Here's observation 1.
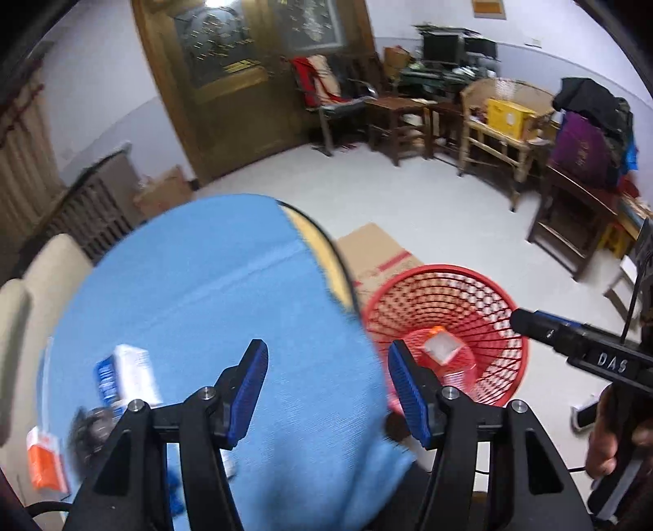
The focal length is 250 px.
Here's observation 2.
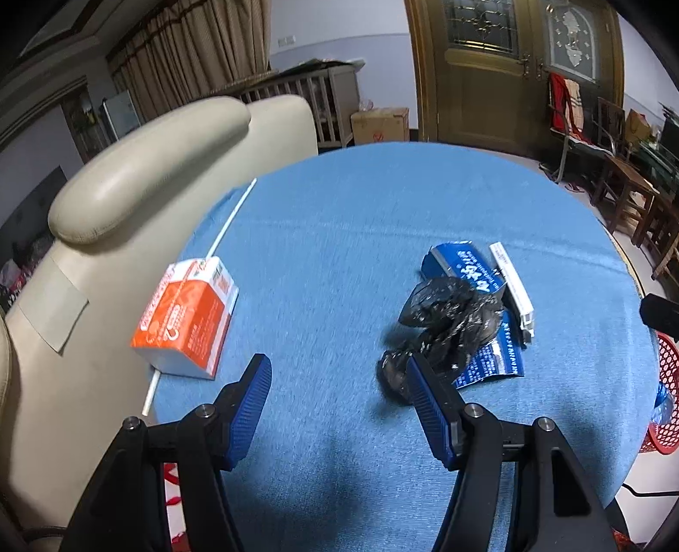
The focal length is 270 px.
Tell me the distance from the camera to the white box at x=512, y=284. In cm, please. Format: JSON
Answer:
{"value_cm": 22}
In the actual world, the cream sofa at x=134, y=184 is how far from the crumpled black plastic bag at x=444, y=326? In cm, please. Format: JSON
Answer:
{"value_cm": 56}
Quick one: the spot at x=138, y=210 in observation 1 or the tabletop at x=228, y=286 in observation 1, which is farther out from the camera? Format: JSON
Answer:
{"value": "spot at x=138, y=210 in observation 1"}
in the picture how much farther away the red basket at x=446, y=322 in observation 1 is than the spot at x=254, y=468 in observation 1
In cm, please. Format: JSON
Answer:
{"value_cm": 22}
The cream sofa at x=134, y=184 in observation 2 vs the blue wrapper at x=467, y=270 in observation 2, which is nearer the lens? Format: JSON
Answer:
{"value": "blue wrapper"}
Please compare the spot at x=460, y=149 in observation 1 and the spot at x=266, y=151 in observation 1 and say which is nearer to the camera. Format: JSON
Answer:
{"value": "spot at x=460, y=149 in observation 1"}
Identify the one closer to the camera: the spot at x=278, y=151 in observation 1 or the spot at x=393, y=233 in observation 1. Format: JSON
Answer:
{"value": "spot at x=393, y=233 in observation 1"}
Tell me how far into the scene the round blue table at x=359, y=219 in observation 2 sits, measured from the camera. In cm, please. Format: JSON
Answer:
{"value_cm": 41}
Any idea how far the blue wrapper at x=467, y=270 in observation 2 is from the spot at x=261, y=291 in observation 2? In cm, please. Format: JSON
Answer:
{"value_cm": 25}
